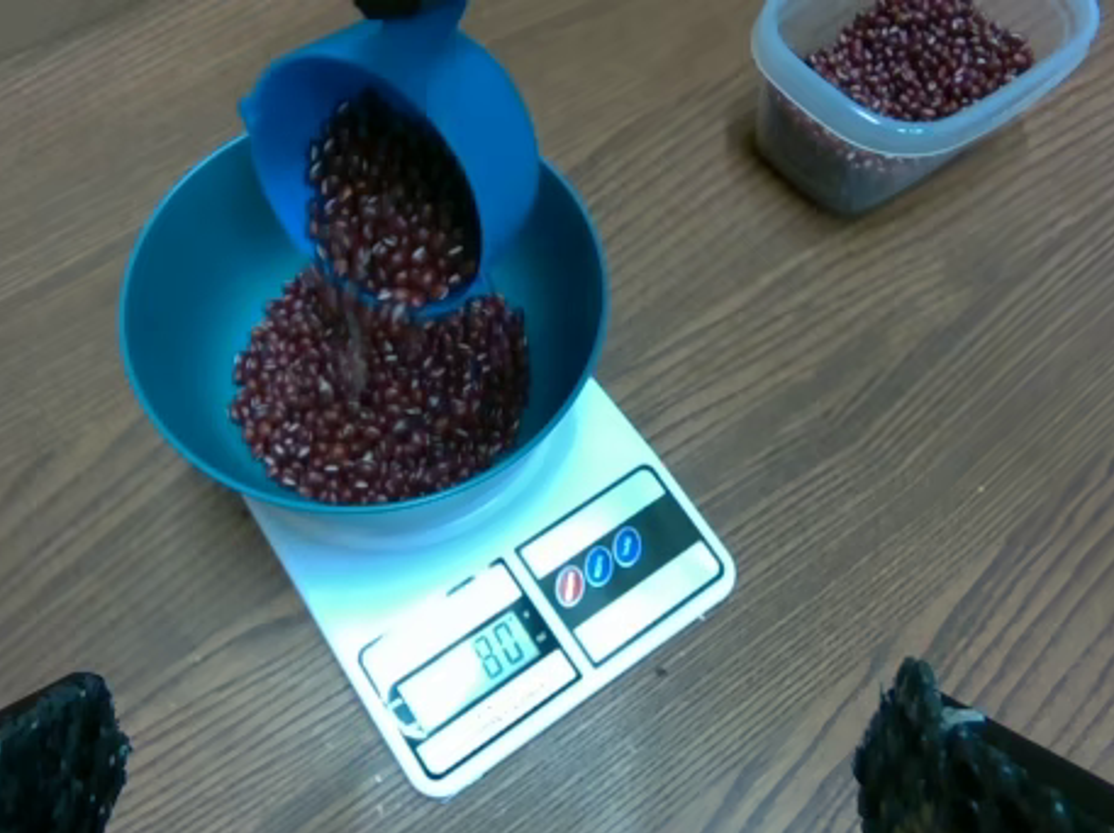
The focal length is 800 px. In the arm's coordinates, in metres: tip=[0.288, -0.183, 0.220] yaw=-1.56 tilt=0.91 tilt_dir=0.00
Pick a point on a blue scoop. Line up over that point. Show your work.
Blue scoop: pixel (410, 59)
Spot straight below the gripper: (496, 791)
Error right in the image ≈ -0.025 m
Error up in the image ≈ 0.176 m
Image right, in the arm's axes = (cos(yaw), sin(yaw)) = (cos(-1.56), sin(-1.56)) = (0.011, -1.000)
Image up, in the arm's axes = (-sin(yaw), cos(yaw)) = (1.000, 0.011)
Move = error right × image right + error up × image up = -0.025 × (0.011, -1.000) + 0.176 × (1.000, 0.011) = (0.176, 0.027) m
Goal = tip + move = (0.288, -0.183) + (0.176, 0.027) = (0.464, -0.156) m
Length of the move = √(0.176² + 0.027²) = 0.178 m
Lined up to begin with (within 0.02 m)? 0.178 ≥ 0.02, so no
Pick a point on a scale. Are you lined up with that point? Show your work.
Scale: pixel (491, 612)
Spot straight below the gripper: (496, 791)
Error right in the image ≈ -0.002 m
Error up in the image ≈ 0.063 m
Image right, in the arm's axes = (cos(yaw), sin(yaw)) = (cos(-1.56), sin(-1.56)) = (0.011, -1.000)
Image up, in the arm's axes = (-sin(yaw), cos(yaw)) = (1.000, 0.011)
Move = error right × image right + error up × image up = -0.002 × (0.011, -1.000) + 0.063 × (1.000, 0.011) = (0.063, 0.003) m
Goal = tip + move = (0.288, -0.183) + (0.063, 0.003) = (0.351, -0.180) m
Length of the move = √(0.063² + 0.003²) = 0.063 m
Lined up (within 0.02 m)? 0.063 ≥ 0.02, so no
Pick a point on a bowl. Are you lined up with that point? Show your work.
Bowl: pixel (215, 256)
Spot straight below the gripper: (496, 791)
Error right in the image ≈ -0.112 m
Error up in the image ≈ 0.188 m
Image right, in the arm's axes = (cos(yaw), sin(yaw)) = (cos(-1.56), sin(-1.56)) = (0.011, -1.000)
Image up, in the arm's axes = (-sin(yaw), cos(yaw)) = (1.000, 0.011)
Move = error right × image right + error up × image up = -0.112 × (0.011, -1.000) + 0.188 × (1.000, 0.011) = (0.187, 0.114) m
Goal = tip + move = (0.288, -0.183) + (0.187, 0.114) = (0.475, -0.069) m
Length of the move = √(0.187² + 0.114²) = 0.219 m
Lined up (within 0.02 m)? 0.219 ≥ 0.02, so no
